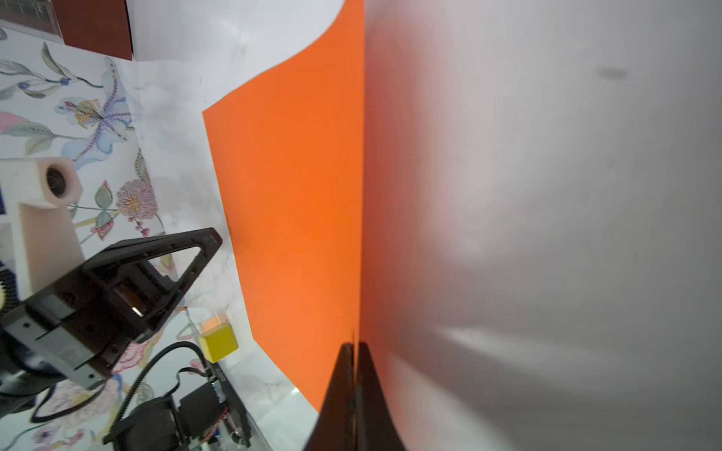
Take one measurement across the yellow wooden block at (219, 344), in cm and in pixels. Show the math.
Real size: about 3.5 cm
Edge pixels: (211, 328), (225, 356)
Size in pixels = sqrt((225 - 211)^2 + (356 - 328)^2) = 31 px
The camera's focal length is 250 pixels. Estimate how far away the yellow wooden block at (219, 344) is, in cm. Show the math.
Distance from the camera = focal length * real size / size in pixels = 250 * 3.5 / 31 = 28.2 cm
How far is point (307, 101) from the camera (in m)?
0.098
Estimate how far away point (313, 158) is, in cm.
10.4
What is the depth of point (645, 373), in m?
0.049
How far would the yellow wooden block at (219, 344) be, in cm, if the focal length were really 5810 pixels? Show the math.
Distance from the camera = focal length * real size / size in pixels = 5810 * 3.5 / 31 = 656.0 cm
